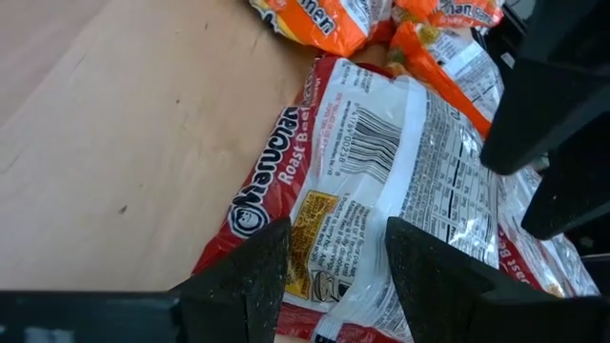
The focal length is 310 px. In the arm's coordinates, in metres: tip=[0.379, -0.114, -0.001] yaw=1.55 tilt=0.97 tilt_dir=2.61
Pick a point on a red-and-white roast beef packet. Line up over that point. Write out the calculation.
Red-and-white roast beef packet: pixel (382, 191)
Going straight down, the gripper lands at: (336, 228)
Offset right in the image ≈ 0.016 m
Offset up in the image ≈ 0.014 m
Image right, in the arm's axes = (cos(yaw), sin(yaw)) = (cos(1.55), sin(1.55)) = (0.021, 1.000)
Image up, in the arm's axes = (-sin(yaw), cos(yaw)) = (-1.000, 0.021)
Move = offset right * image right + offset up * image up = 0.016 * (0.021, 1.000) + 0.014 * (-1.000, 0.021) = (-0.014, 0.016) m
New position = tip + move = (0.379, -0.114) + (-0.014, 0.016) = (0.365, -0.098) m
Distance to move = sqrt((-0.014)^2 + 0.016^2) = 0.021 m
Lined up before moving (within 0.02 m)? 0.021 >= 0.02, so no
